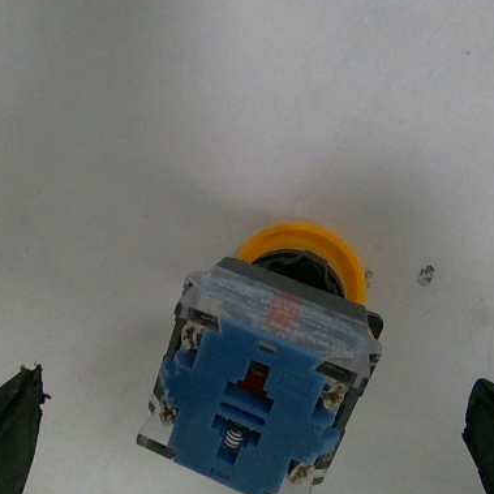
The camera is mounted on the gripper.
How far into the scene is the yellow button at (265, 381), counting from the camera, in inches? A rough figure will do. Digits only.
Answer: 3
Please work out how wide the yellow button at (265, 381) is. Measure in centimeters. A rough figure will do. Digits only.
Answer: 4
